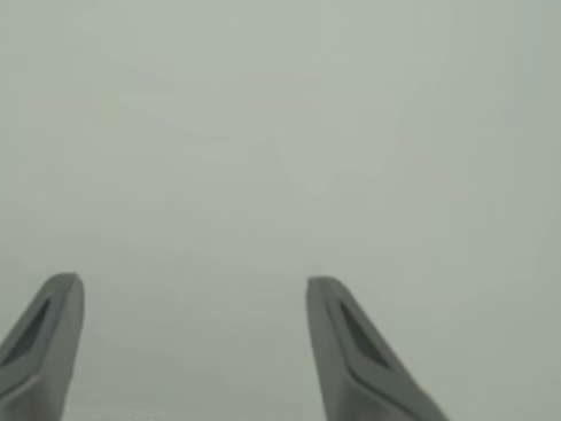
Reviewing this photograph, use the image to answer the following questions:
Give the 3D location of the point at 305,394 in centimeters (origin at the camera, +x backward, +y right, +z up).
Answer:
(-70.3, 3.1, -22.7)

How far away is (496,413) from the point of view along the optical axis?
77.0 centimetres

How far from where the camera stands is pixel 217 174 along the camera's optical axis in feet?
1.941

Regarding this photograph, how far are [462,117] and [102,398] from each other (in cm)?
51.1

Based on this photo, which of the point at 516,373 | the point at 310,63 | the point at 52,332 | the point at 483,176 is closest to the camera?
the point at 52,332

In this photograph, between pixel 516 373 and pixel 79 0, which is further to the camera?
pixel 516 373

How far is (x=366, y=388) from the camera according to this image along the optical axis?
0.082m

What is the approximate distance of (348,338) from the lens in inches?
3.56

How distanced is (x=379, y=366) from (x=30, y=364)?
0.169 ft

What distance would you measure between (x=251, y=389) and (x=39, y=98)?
41.8cm

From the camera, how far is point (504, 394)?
0.761 meters

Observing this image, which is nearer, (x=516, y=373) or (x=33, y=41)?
(x=33, y=41)

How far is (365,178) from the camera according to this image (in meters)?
0.624

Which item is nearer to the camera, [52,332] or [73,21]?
[52,332]

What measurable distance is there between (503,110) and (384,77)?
0.426ft

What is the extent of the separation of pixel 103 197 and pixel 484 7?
41.2 cm

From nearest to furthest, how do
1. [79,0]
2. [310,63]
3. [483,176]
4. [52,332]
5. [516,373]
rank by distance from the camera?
[52,332] → [79,0] → [310,63] → [483,176] → [516,373]

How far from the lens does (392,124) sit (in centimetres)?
61.0

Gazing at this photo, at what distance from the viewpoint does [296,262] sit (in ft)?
2.109

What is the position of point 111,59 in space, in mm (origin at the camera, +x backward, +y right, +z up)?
(-532, -160, 145)

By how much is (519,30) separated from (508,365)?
395 millimetres

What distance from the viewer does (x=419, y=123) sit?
2.018 ft

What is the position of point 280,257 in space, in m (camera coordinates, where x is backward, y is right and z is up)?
(-0.638, 0.000, -0.053)
